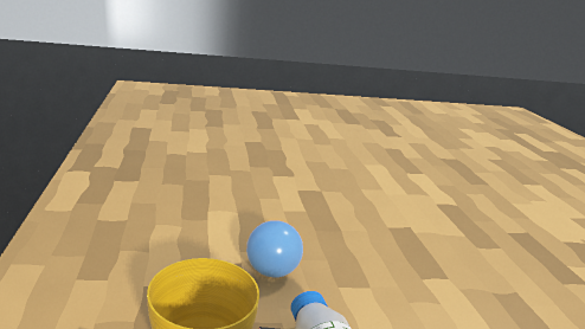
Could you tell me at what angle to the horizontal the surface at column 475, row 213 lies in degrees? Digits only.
0
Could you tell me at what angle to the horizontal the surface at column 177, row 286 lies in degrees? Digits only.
82
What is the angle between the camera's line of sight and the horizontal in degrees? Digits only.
23
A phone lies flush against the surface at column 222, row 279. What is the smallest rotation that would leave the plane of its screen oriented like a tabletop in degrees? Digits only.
84
